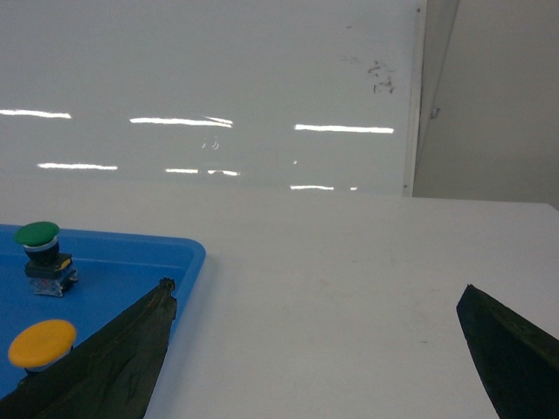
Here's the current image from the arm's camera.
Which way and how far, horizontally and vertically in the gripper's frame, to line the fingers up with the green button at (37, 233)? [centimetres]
Move 25.5 cm left and 11.7 cm down.

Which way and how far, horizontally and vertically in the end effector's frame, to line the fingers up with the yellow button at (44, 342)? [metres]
It's 0.175 m left and 0.124 m down.

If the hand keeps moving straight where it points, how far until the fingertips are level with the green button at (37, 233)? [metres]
Still 0.210 m.

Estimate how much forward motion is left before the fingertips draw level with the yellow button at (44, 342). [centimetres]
It's 8.5 cm.

